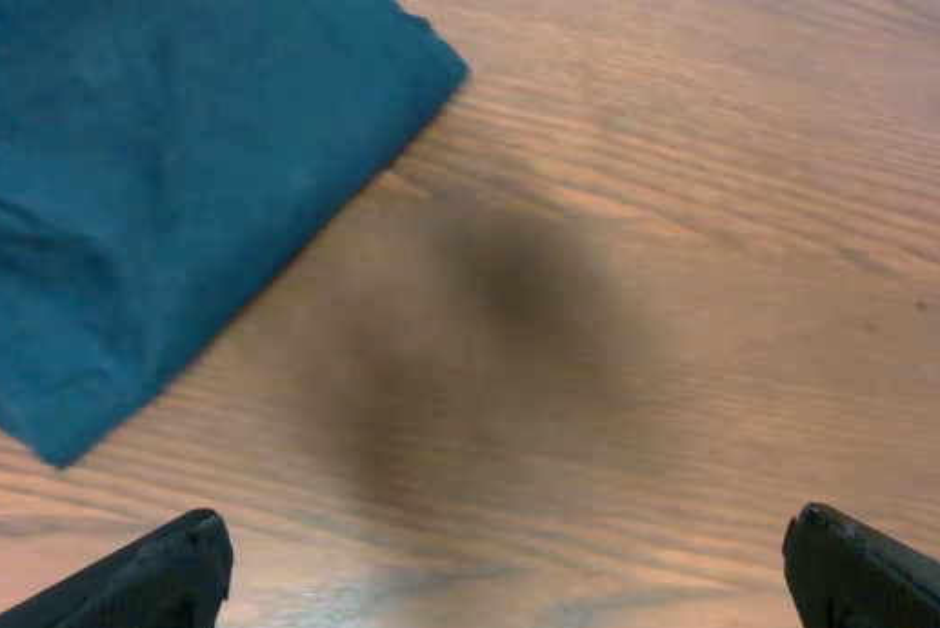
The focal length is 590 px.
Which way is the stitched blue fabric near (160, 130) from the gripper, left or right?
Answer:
Left.
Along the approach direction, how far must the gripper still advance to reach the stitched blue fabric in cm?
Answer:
About 21.6 cm.
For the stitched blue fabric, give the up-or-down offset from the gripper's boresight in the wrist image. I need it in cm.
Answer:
Up by 3.5 cm.
